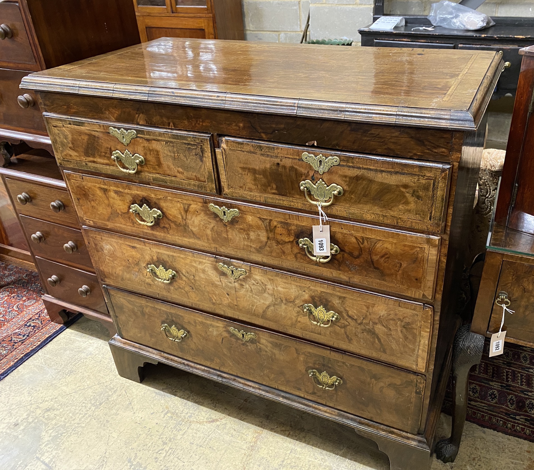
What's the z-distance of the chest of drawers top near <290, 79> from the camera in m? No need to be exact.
1.7
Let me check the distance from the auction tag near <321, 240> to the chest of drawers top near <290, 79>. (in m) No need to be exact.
0.4
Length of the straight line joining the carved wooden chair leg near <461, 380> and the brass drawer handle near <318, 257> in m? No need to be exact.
0.5
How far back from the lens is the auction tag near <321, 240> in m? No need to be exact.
1.7
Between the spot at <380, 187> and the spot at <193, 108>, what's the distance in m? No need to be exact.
0.5
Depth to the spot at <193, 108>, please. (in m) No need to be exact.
1.7
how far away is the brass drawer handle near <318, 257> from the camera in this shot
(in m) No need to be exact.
1.7
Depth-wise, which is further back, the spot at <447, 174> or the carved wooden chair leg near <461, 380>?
carved wooden chair leg near <461, 380>
